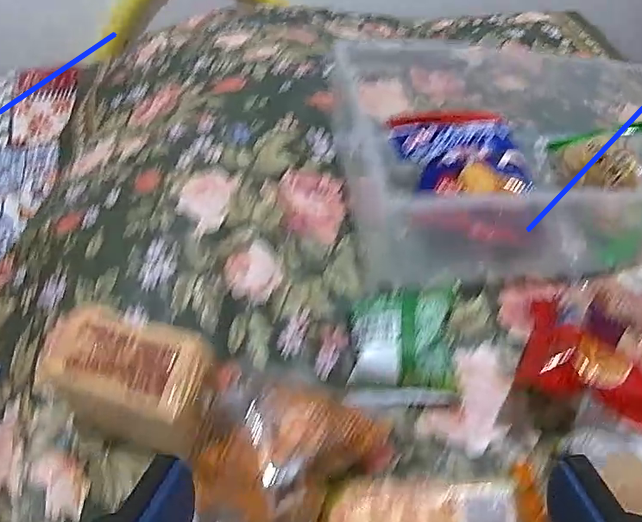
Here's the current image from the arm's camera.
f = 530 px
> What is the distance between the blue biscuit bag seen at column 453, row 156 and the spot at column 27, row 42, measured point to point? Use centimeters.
138.5
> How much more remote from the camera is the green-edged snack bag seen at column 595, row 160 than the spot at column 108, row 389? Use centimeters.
11.0
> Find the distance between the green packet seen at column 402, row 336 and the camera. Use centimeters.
24.6
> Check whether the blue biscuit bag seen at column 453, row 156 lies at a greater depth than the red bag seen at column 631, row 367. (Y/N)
Y
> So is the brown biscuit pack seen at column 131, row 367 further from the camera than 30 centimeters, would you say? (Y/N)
N
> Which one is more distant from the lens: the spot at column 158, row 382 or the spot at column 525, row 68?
spot at column 525, row 68
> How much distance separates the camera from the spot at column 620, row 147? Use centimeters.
31.2
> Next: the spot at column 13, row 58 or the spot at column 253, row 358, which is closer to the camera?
spot at column 253, row 358
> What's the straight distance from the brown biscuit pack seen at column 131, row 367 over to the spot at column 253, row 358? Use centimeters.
7.4
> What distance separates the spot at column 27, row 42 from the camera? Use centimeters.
121.0
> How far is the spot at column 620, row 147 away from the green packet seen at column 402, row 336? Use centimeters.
20.9
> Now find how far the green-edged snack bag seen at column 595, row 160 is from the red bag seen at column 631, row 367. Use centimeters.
16.8
